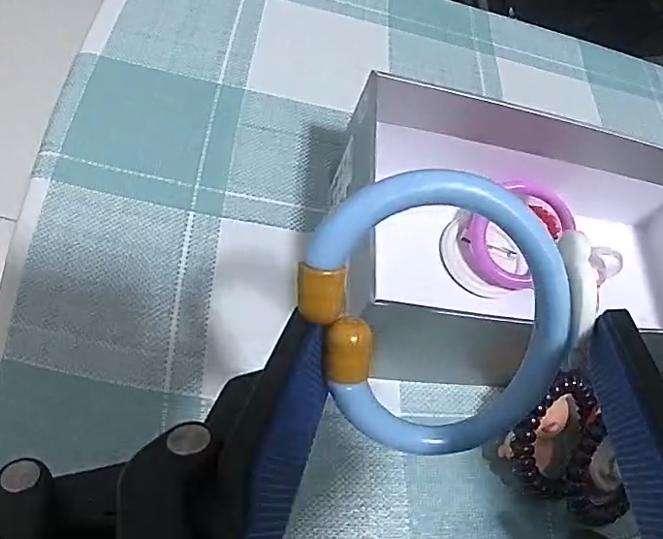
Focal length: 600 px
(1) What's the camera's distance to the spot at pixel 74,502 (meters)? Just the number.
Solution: 0.078
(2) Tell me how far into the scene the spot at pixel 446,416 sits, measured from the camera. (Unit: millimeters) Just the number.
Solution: 224
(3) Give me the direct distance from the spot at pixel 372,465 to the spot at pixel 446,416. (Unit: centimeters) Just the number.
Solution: 3.6
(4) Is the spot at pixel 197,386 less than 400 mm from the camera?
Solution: yes
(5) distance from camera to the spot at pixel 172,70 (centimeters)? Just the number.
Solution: 26.5
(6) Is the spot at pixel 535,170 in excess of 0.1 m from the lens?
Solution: yes
